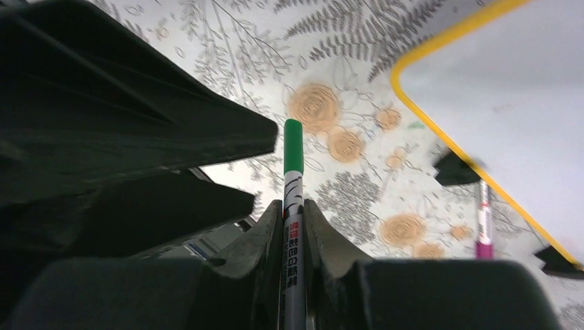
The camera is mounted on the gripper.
[request] Quick one: the point at [328, 152] nearer the lens than the point at [114, 80]? Write 1 for yes and 0 for no.
[reply] 0
[request] How far into the scene is the point at [196, 148], counting from the camera? Roughly is fine. Spell it out.
[reply] nine centimetres
[request] Relative to the camera, is the point at [298, 216] farther off than the point at [307, 266]? Write 1 for yes and 0 for no.
[reply] 1
